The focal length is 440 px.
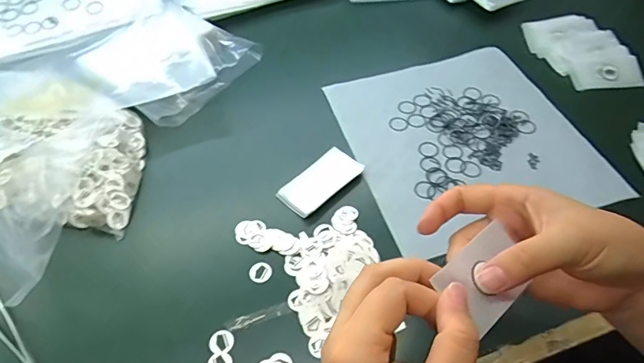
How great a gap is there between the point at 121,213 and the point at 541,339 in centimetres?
37.8

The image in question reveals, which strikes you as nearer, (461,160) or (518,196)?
(518,196)

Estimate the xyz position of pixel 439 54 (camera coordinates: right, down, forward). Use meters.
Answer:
(0.175, -0.188, 0.651)

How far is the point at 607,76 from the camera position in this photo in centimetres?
51.4

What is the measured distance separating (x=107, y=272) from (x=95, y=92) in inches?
8.23

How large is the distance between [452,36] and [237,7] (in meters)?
0.308

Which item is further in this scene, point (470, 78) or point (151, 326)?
point (470, 78)

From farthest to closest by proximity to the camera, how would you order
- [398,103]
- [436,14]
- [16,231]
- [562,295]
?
1. [436,14]
2. [398,103]
3. [16,231]
4. [562,295]

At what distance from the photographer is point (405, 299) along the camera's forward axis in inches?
8.82

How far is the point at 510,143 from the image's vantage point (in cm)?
45.9

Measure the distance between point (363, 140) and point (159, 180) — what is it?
0.218m

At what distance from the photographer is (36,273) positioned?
36.0cm

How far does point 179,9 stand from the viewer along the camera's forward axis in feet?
1.816

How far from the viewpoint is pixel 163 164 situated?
46.7cm

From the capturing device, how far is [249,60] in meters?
0.558

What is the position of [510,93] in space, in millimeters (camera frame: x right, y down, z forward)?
(216, -101, 503)

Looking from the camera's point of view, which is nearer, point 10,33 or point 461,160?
point 461,160

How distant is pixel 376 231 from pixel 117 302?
0.825 feet

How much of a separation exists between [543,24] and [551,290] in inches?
16.45

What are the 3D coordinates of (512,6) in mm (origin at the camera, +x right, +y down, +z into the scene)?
(259, -237, 596)

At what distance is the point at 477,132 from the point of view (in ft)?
1.543

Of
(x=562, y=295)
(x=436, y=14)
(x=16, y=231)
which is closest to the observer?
(x=562, y=295)

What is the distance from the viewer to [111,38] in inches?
20.87
